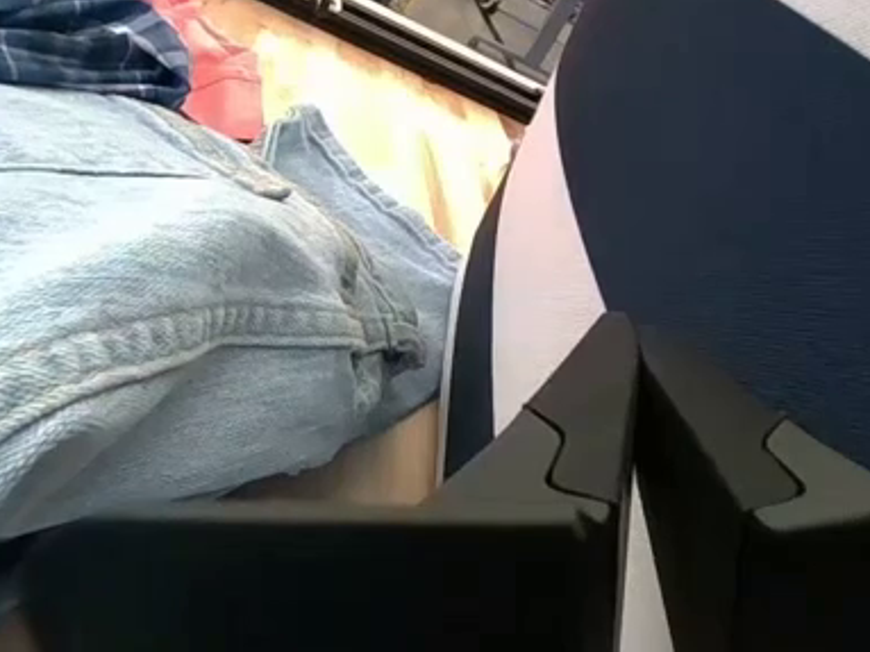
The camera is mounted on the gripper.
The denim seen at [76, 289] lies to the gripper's left.
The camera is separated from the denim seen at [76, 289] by six inches.
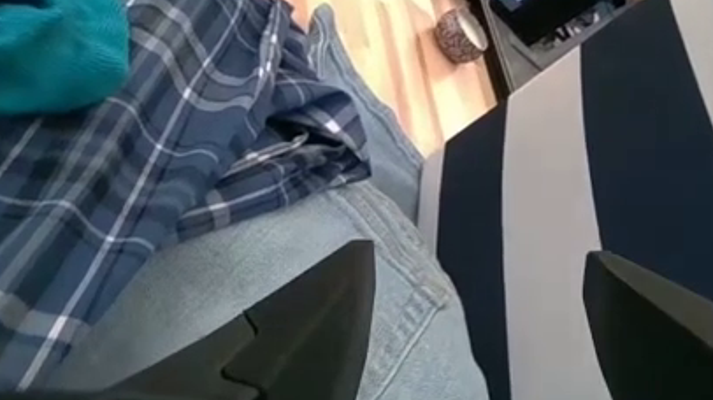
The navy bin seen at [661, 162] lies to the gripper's right.
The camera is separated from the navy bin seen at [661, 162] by ten inches.
